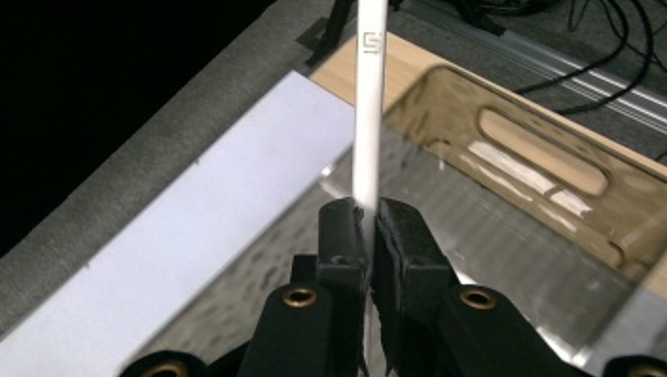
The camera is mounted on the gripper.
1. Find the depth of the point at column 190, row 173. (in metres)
I'd estimate 0.363 metres.
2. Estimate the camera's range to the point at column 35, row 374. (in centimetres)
Maybe 30.2 centimetres.
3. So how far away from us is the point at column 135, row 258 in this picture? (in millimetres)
Estimated at 334 millimetres.
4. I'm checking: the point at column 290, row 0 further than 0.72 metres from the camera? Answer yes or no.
Yes.
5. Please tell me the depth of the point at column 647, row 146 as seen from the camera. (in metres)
Maybe 1.073 metres.
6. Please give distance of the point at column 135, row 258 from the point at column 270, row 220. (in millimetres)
Straight line: 118 millimetres.
